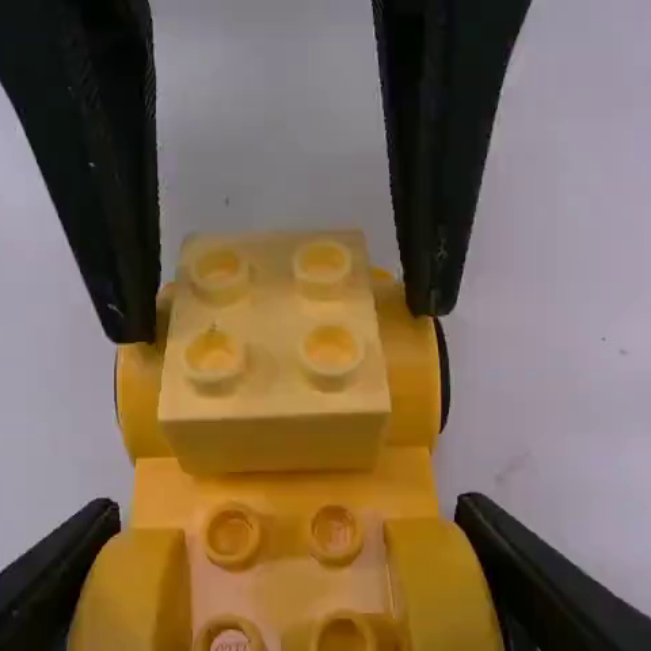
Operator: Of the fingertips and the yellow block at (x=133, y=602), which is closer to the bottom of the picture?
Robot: the yellow block at (x=133, y=602)
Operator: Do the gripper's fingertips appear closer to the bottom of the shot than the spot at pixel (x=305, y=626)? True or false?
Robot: false
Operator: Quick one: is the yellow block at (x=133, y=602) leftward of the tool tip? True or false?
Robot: true
